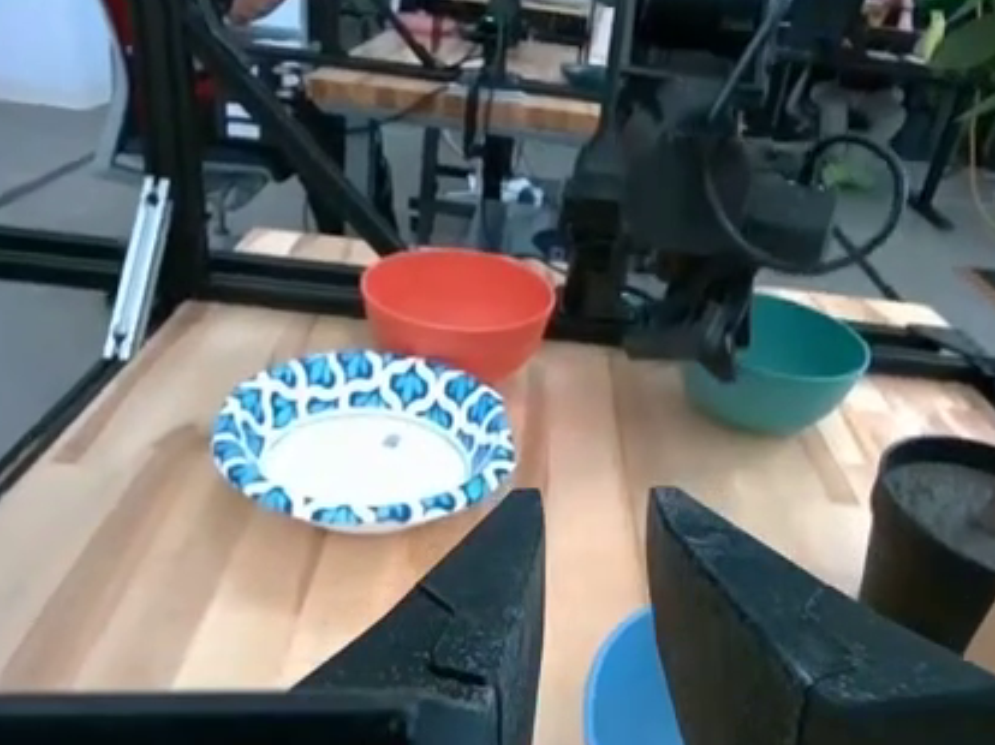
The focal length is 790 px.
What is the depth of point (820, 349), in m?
0.660
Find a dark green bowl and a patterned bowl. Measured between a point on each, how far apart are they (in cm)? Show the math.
Dark green bowl: at (806, 356), depth ≈ 66.8 cm
Patterned bowl: at (361, 438), depth ≈ 54.2 cm
Difference across the image ≈ 35.6 cm
Depth difference = 66.8 - 54.2 = 12.6 cm
Straight-line distance = √(difference across the image² + depth difference²) = √(35.6² + 12.6²) = 37.8 cm
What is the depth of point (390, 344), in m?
0.585
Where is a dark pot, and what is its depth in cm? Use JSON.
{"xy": [933, 582], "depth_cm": 37.6}
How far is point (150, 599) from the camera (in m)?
0.399
